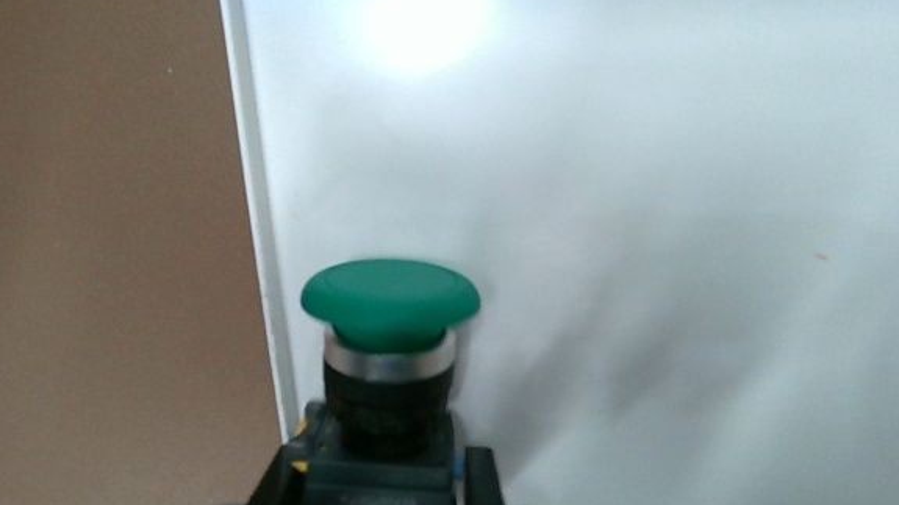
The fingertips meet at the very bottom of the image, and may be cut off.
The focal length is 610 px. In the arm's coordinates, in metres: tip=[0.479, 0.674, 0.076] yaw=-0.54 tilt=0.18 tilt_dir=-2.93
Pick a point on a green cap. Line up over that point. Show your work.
Green cap: at (391, 299)
Where the gripper would land: (389, 482)
Error right in the image ≈ 0.003 m
Error up in the image ≈ 0.055 m
Image right, in the arm's axes = (cos(yaw), sin(yaw)) = (cos(-0.54), sin(-0.54)) = (0.858, -0.514)
Image up, in the arm's axes = (-sin(yaw), cos(yaw)) = (0.514, 0.858)
Move = error right × image right + error up × image up = 0.003 × (0.858, -0.514) + 0.055 × (0.514, 0.858) = (0.031, 0.046) m
Target = tip + move = (0.479, 0.674) + (0.031, 0.046) = (0.510, 0.720) m
Length of the move = √(0.031² + 0.046²) = 0.055 m
Lined up to begin with (within 0.02 m)? 0.055 ≥ 0.02, so no
